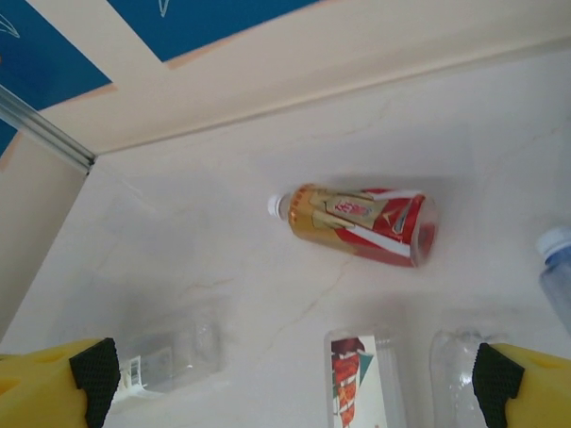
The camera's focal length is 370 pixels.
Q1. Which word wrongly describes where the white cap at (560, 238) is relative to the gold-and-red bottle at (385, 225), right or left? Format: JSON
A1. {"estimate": "left"}

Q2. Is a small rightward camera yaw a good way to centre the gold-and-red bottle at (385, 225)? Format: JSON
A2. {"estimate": "yes"}

